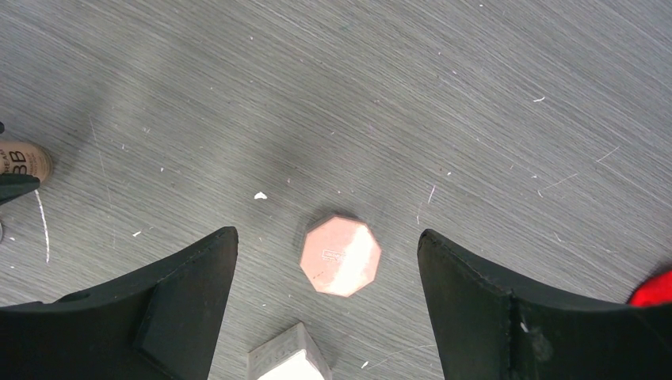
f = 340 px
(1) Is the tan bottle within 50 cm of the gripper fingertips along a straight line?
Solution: Yes
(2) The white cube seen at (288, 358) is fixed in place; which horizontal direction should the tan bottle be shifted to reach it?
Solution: Right
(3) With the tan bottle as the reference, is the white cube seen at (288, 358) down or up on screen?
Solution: Down
